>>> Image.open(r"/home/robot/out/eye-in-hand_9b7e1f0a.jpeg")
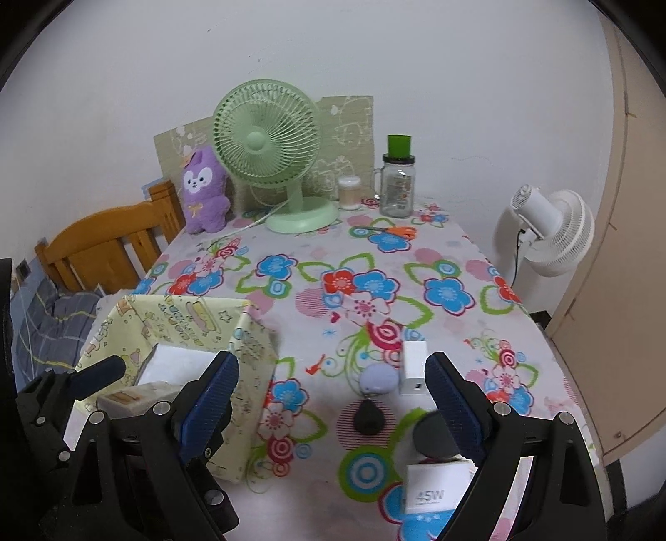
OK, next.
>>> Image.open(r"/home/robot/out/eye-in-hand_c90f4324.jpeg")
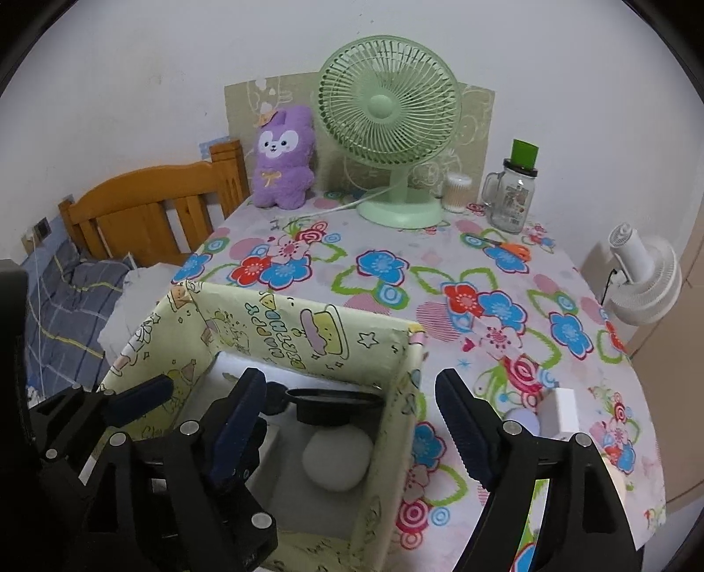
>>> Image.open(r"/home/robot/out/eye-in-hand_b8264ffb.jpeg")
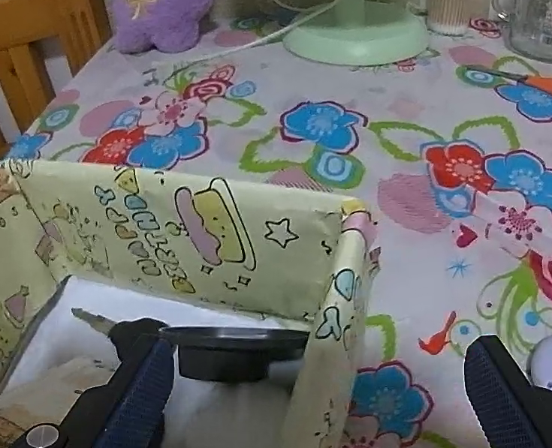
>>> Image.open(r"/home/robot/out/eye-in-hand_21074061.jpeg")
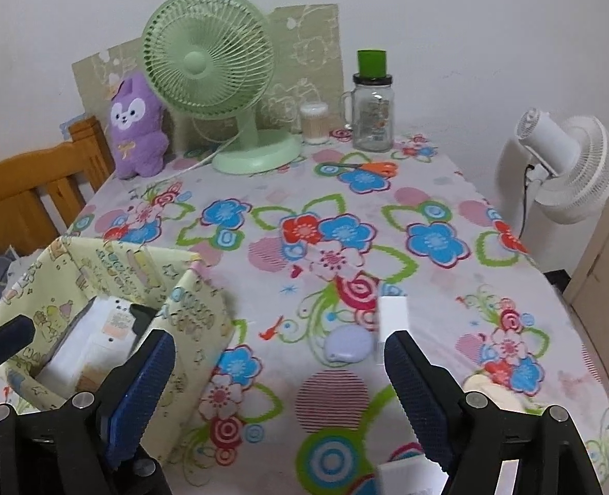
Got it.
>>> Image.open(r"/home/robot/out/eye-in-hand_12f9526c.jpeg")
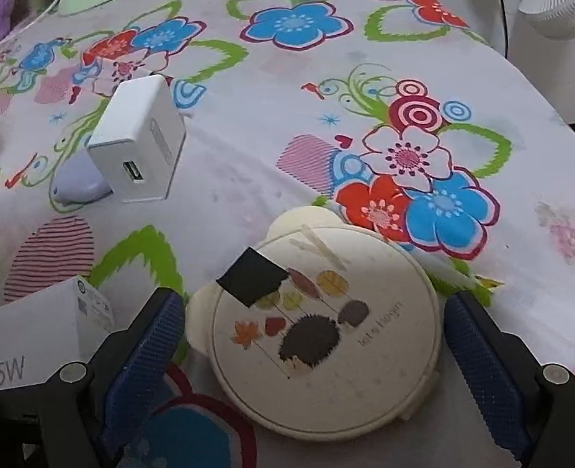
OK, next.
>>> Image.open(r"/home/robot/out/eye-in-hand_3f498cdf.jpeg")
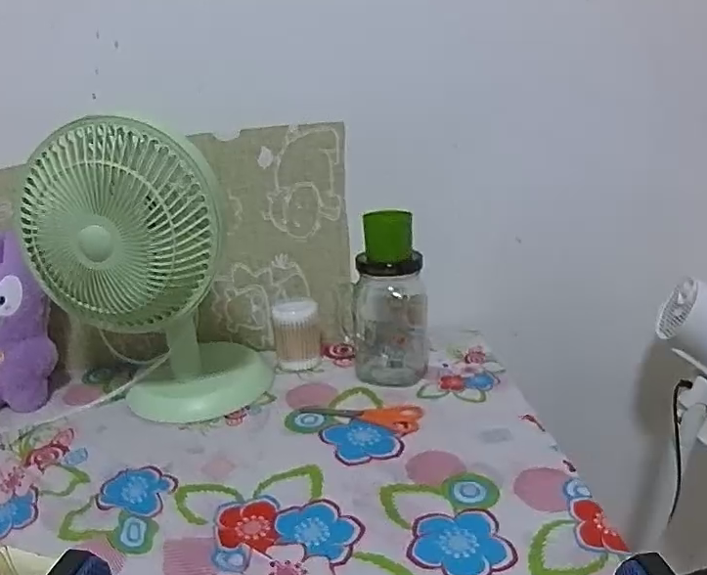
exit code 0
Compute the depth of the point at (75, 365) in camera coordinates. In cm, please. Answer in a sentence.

The point at (75, 365) sits about 75.8 cm away.

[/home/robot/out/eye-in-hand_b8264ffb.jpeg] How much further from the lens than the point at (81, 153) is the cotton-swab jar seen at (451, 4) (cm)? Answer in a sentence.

The cotton-swab jar seen at (451, 4) is farther by 9.1 cm.

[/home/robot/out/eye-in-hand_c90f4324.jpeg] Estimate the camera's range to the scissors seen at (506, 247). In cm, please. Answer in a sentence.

It's 42.1 cm away.

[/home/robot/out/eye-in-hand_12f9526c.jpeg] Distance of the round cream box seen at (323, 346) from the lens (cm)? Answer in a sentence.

Its depth is about 11.1 cm.

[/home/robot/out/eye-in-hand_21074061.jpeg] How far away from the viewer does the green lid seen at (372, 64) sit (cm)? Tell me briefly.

Depth: 46.4 cm.

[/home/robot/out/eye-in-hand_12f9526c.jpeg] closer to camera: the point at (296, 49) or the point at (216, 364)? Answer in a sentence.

The point at (216, 364) is closer to the camera.

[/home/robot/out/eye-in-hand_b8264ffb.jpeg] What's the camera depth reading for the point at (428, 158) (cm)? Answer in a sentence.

It's about 34.0 cm away.

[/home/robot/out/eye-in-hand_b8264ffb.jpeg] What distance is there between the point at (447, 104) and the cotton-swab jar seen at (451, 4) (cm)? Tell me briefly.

19.3 cm

